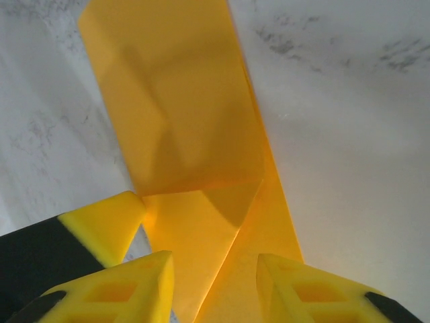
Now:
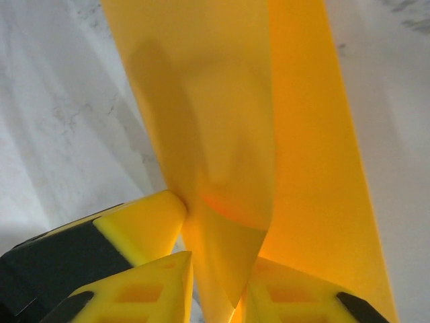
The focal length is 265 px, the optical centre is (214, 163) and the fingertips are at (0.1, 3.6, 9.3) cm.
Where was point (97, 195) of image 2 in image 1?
[71, 203]
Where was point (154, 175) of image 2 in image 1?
[124, 173]
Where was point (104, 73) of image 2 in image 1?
[80, 87]
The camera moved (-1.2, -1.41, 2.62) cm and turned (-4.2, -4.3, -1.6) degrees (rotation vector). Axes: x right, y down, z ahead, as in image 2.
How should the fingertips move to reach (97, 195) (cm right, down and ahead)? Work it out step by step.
Match in image 1: (71, 203)
Lens distortion: small
With the camera's turn undone = (71, 203) rotated by (4.2, 4.3, 1.6) degrees = (96, 179)
Shift in y = 179 - 195 = -16 px
Pixels from centre = 179 - 163 = 16 px
Depth = (focal length * move down - pixels from centre * move ahead) / shift = (265 * (-1.41) - 16 * 2.62) / (-16) = (-373.65 - 41.92) / (-16) = -415.57 / (-16) = 26.0 cm
Right of the camera = (x - centre x) * depth / focal length = (97 - 214) * 26.0 / 265 = -11.5 cm
Down from the camera = (y - centre y) * depth / focal length = (195 - 163) * 26.0 / 265 = 3.1 cm
From the fingertips = (right, down, depth) - fingertips = (-11.5, 3.1, 26.0) - (0.1, 3.6, 9.3) = (-11.6, -0.5, 16.7) cm
Between the fingers? no
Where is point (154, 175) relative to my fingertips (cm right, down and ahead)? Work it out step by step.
Match in image 1: (124, 173)
Lens distortion: small
With the camera's turn undone = (124, 173) rotated by (4.2, 4.3, 1.6) degrees = (146, 151)
Shift in y = 151 - 175 = -24 px
Pixels from centre = 151 - 163 = -12 px
Depth = (focal length * move down - pixels from centre * move ahead) / shift = (265 * (-1.41) - (-12) * 2.62) / (-24) = (-373.65 - (-31.44)) / (-24) = -342.21 / (-24) = 14.3 cm
Right of the camera = (x - centre x) * depth / focal length = (154 - 214) * 14.3 / 265 = -3.2 cm
Down from the camera = (y - centre y) * depth / focal length = (175 - 163) * 14.3 / 265 = 0.6 cm
From the fingertips = (right, down, depth) - fingertips = (-3.2, 0.6, 14.3) - (0.1, 3.6, 9.3) = (-3.3, -3.0, 5.0) cm
Between the fingers? no
